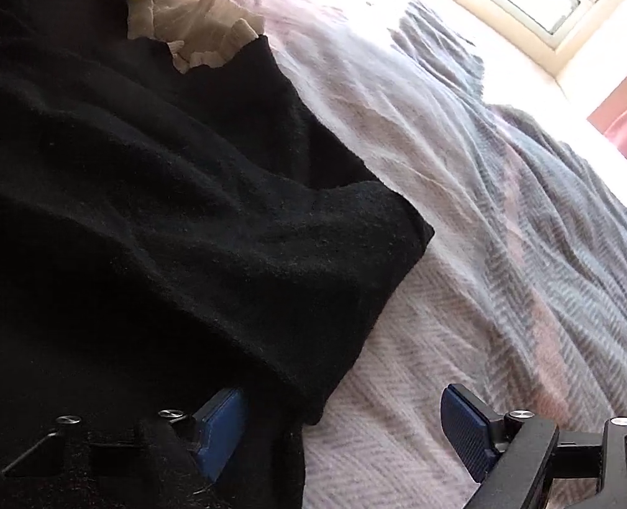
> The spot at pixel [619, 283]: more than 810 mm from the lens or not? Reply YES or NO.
NO
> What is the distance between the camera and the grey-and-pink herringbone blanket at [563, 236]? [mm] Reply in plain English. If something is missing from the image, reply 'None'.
It's about 353 mm away.
